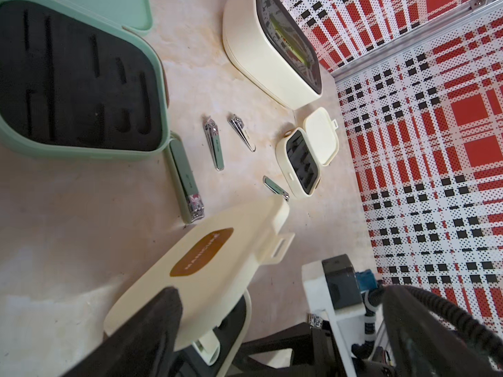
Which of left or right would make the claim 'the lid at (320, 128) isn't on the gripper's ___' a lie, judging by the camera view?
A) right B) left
A
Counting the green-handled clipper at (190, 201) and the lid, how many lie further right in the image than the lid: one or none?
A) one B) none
B
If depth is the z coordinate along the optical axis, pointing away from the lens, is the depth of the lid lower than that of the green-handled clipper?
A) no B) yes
A
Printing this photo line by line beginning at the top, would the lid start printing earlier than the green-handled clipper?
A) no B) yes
B
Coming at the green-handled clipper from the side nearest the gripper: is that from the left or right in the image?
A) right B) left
A
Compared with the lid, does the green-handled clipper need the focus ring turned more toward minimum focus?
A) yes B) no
A
